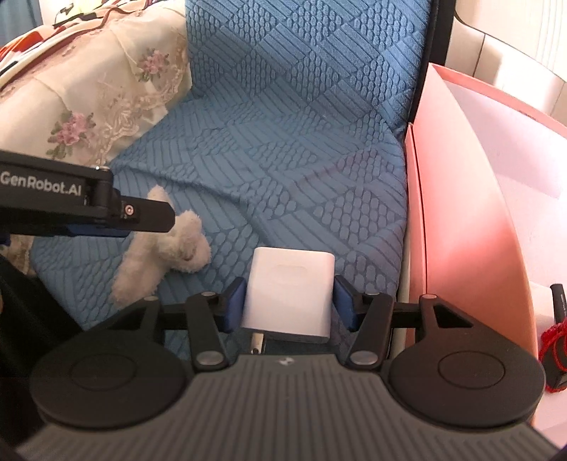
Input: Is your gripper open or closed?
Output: Your gripper is partly open, with its fingers apart on either side of a white block.
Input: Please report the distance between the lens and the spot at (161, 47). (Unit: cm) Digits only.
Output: 31.2
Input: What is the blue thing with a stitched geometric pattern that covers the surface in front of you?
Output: A quilted cover
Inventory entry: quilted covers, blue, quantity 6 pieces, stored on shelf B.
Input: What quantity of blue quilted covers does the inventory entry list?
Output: 6 pieces
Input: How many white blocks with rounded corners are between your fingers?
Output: One
